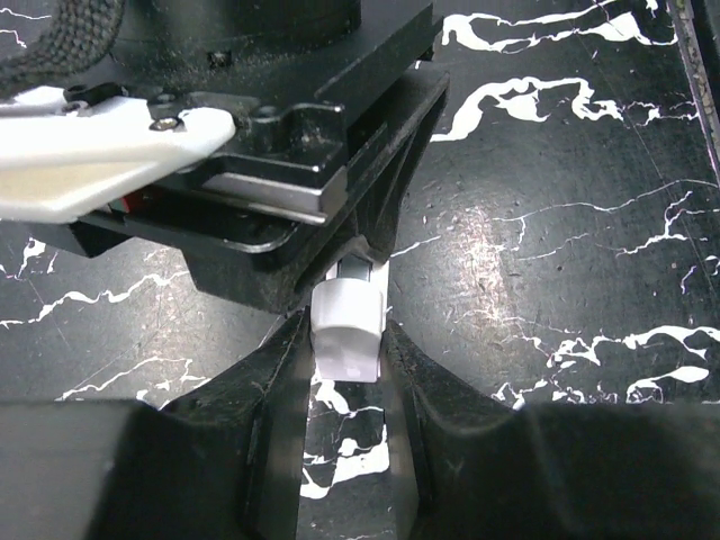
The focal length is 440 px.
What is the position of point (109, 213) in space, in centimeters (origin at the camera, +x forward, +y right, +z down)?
(7.8, -4.3, -1.1)

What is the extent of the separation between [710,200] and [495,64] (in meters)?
0.116

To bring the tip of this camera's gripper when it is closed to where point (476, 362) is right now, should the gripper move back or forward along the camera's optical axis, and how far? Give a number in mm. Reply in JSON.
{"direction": "forward", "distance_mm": 45}

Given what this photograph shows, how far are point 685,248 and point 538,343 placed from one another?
0.261ft

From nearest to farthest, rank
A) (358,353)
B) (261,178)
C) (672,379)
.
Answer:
(261,178) < (358,353) < (672,379)

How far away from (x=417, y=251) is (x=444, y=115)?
0.067 m

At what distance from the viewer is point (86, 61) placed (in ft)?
0.229

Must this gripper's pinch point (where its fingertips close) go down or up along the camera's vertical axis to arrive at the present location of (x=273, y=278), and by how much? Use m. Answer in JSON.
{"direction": "up", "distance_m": 0.018}

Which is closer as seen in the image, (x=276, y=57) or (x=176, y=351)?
(x=276, y=57)

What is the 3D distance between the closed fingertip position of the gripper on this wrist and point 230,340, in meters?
0.076

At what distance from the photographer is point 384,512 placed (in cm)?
18.8

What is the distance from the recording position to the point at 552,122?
20.7 centimetres

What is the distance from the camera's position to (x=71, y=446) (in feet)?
0.103

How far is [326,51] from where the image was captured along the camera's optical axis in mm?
83

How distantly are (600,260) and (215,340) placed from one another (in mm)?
178

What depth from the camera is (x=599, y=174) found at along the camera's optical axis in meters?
0.202

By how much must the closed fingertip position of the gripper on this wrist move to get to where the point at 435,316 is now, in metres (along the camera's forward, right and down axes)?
(0.049, 0.039, 0.001)

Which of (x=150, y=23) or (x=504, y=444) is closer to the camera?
(x=504, y=444)

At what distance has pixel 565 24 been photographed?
213 mm

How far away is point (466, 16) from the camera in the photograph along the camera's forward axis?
0.216 metres

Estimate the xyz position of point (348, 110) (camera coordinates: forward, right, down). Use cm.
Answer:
(8.0, -0.1, -3.0)

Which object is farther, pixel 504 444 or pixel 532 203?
pixel 532 203

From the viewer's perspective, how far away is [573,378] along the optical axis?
0.191 m

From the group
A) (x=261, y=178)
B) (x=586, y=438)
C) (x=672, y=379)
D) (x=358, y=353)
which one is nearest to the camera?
(x=586, y=438)

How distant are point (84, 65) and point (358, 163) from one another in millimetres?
50

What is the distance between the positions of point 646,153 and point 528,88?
62 mm

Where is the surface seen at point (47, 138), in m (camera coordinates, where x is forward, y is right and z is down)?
(0.063, -0.044, -0.019)
